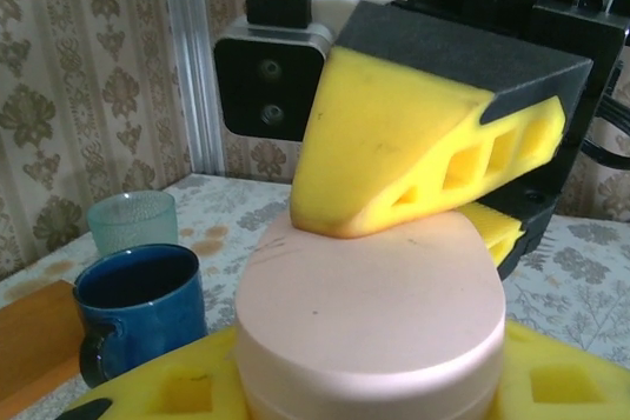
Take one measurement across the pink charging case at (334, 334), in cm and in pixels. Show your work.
True size ≈ 3.6 cm
Edges: (237, 334), (503, 334)
Apparent size = 503 - 237 = 266 px
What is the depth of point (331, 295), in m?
0.065
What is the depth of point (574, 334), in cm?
41.0
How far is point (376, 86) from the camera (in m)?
0.082
